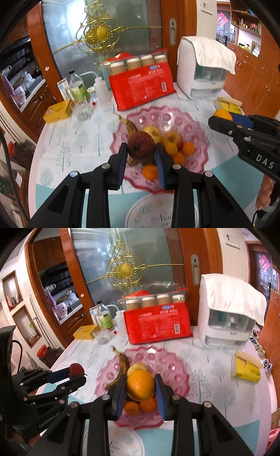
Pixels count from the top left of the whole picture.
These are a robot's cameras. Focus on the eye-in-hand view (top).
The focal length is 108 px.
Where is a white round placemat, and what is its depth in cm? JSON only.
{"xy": [148, 210], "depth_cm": 21.3}
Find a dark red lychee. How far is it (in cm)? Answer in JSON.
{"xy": [140, 148], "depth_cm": 10.8}
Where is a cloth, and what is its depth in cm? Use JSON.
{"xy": [214, 54], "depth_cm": 30.2}
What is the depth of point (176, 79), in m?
0.532
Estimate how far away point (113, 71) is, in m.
0.374
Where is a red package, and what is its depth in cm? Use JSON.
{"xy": [141, 87], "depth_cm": 42.3}
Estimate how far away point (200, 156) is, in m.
0.249
